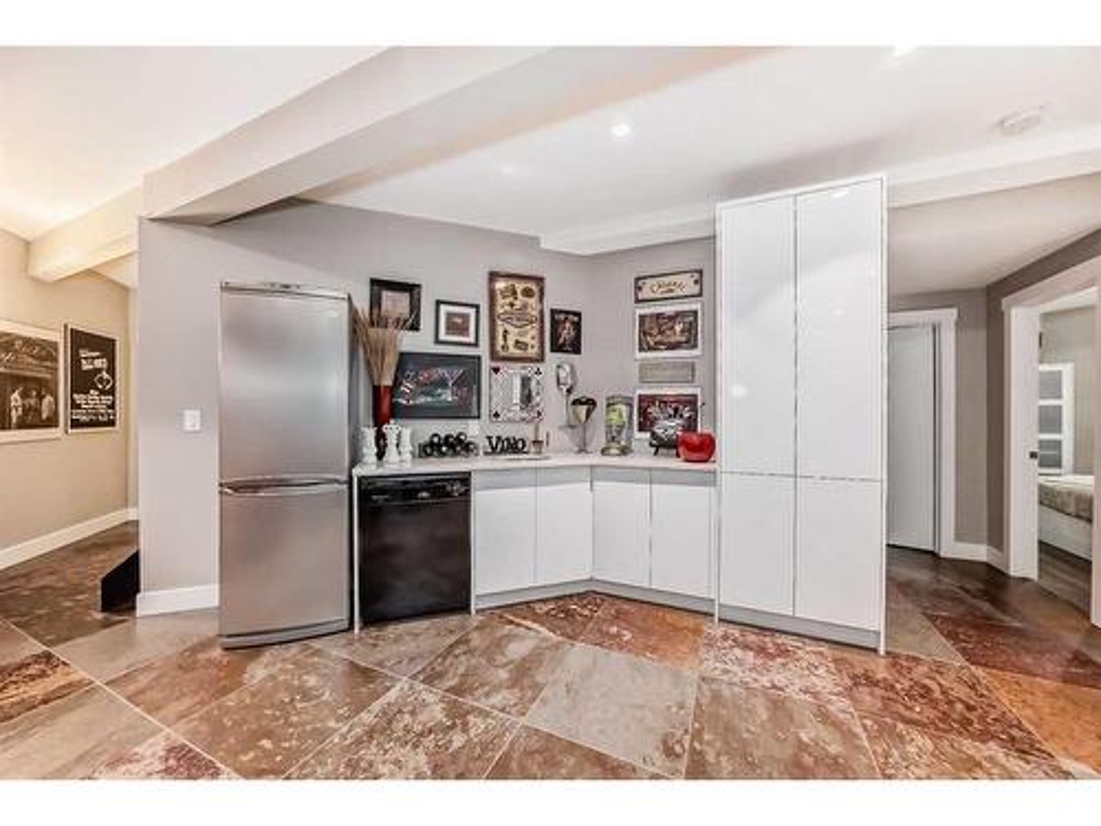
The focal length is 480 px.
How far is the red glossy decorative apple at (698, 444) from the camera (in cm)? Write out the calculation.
Edges: (676, 446), (716, 446)
Physical span ≈ 26.5 cm
Span in the image = 716 - 676 = 40 px
Depth = focal length × physical span / span in the image = 480 × 26.5 / 40 = 318.0 cm
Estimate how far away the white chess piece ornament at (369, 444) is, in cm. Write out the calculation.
Edges: (368, 426), (368, 466)
Physical span ≈ 26.2 cm
Span in the image = 466 - 426 = 40 px
Depth = focal length × physical span / span in the image = 480 × 26.2 / 40 = 314.4 cm
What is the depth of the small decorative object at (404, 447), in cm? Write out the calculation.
Edges: (405, 426), (405, 463)
Physical span ≈ 24.7 cm
Span in the image = 463 - 426 = 37 px
Depth = focal length × physical span / span in the image = 480 × 24.7 / 37 = 320.4 cm
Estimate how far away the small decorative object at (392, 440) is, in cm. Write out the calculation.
Edges: (391, 422), (391, 464)
Physical span ≈ 27.8 cm
Span in the image = 464 - 422 = 42 px
Depth = focal length × physical span / span in the image = 480 × 27.8 / 42 = 317.7 cm
